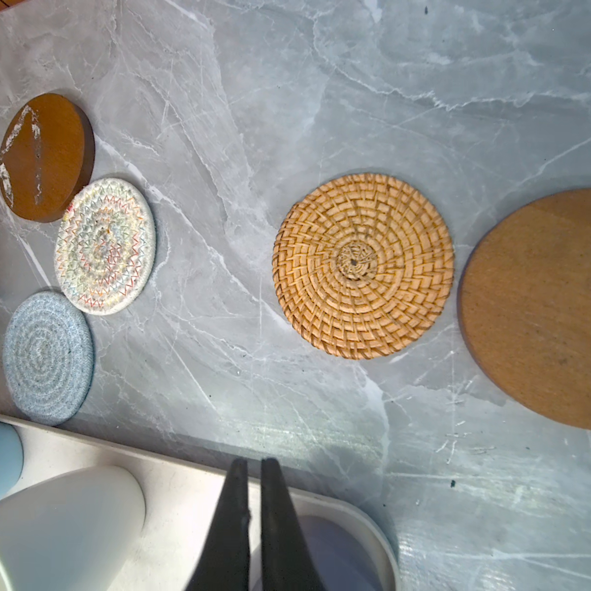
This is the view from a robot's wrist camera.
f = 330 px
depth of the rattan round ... 8.1in.
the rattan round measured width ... 4.2in.
